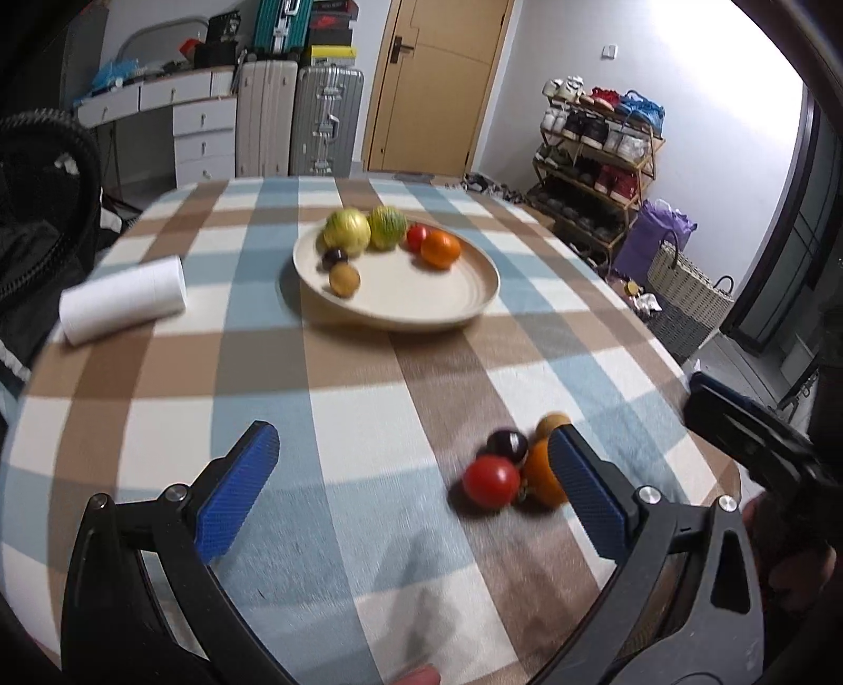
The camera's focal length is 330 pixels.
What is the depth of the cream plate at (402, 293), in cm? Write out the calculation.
True size ≈ 21.5 cm
Edges: (299, 275), (499, 286)
Size in pixels = √((499 - 299)² + (286 - 275)²) = 200 px
Distance from the camera = focal length × true size / size in pixels = 330 × 21.5 / 200 = 35.5 cm
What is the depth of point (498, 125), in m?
2.468
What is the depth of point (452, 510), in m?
0.184
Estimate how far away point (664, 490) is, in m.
0.209
